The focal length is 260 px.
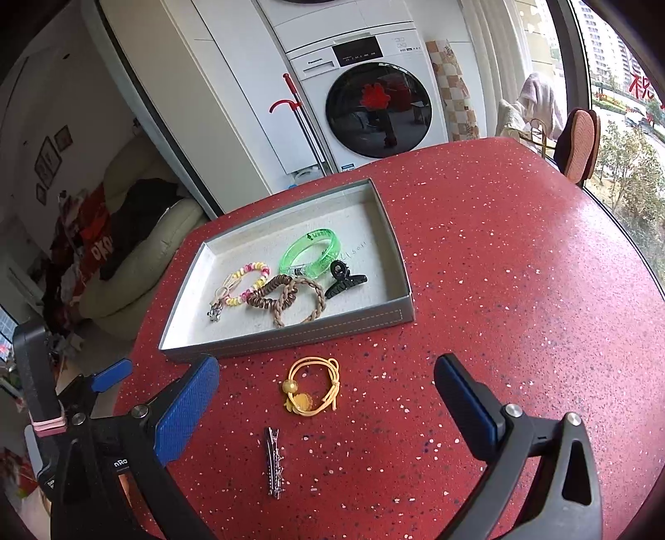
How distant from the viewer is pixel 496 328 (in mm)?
173

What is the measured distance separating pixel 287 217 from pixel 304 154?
992mm

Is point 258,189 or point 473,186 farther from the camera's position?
point 258,189

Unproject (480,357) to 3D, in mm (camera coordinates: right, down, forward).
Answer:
(120, 57, 166)

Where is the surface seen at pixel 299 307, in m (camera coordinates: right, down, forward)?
(-0.027, 0.024, 0.264)

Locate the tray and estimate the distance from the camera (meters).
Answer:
(291, 341), 0.227 meters

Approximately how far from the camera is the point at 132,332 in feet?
3.643

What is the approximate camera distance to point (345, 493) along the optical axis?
137mm

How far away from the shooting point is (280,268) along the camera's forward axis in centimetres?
29.4

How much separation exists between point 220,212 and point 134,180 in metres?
0.704

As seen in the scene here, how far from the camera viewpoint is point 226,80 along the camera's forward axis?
79.9 centimetres

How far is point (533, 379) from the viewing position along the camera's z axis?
0.440 ft

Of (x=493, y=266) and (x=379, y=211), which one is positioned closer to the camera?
(x=493, y=266)

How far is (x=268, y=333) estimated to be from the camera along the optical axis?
0.711 feet

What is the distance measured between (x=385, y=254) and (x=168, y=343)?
28.3 cm

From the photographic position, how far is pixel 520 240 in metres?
0.212

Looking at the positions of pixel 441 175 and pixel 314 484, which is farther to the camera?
pixel 441 175

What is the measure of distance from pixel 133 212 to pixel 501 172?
145.3 cm
